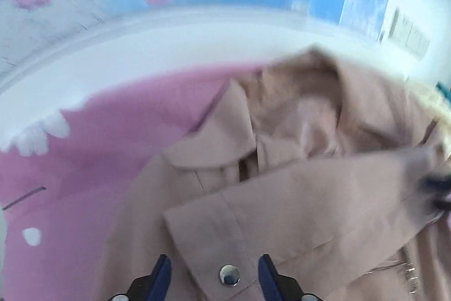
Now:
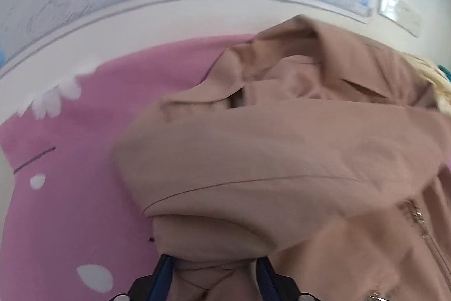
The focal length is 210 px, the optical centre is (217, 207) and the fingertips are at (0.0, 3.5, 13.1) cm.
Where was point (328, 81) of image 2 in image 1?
[344, 125]
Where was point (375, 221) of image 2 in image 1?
[372, 288]
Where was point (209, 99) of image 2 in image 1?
[218, 162]
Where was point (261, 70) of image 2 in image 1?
[271, 110]
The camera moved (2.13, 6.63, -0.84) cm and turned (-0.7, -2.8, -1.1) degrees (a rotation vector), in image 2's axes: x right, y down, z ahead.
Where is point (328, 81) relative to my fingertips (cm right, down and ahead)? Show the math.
Match in image 1: (344, 125)
Lens distortion: too large to triangulate
Depth ≈ 19.7 cm
Right of the camera ≈ 13.8 cm
Down from the camera ≈ -15.6 cm
Offset = (right, down, depth) - fingertips = (13.8, -15.6, 19.7) - (0.0, 3.5, 13.1) = (13.8, -19.1, 6.6) cm
Between the fingers? no
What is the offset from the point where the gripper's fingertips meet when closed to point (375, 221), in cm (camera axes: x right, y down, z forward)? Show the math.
Match in image 1: (372, 288)
Lens distortion: too large to triangulate
Depth ≈ 15.1 cm
Right of the camera ≈ 14.5 cm
Down from the camera ≈ 1.3 cm
Offset = (right, down, depth) - fingertips = (14.5, 1.3, 15.1) - (0.0, 3.5, 13.1) = (14.5, -2.2, 2.0) cm
Between the fingers? no
